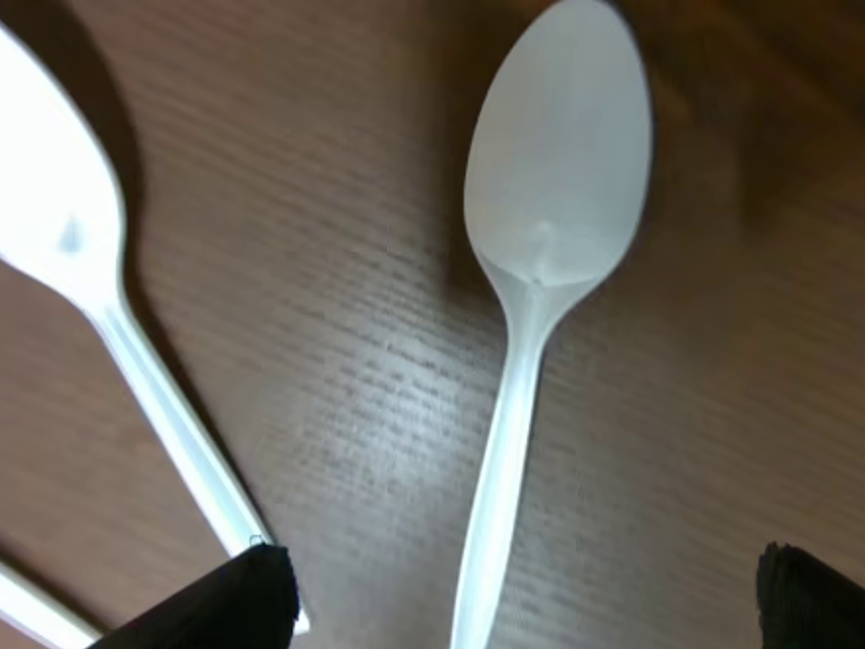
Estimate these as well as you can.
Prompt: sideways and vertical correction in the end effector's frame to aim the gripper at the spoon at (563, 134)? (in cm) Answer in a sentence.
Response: To line the gripper up with the spoon at (563, 134) in its own frame, it should move 1.0 cm right and 5.5 cm up.

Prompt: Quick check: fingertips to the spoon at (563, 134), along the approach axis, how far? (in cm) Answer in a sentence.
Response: Along where the gripper points, the separation between its tips and the spoon at (563, 134) is 6.8 cm.

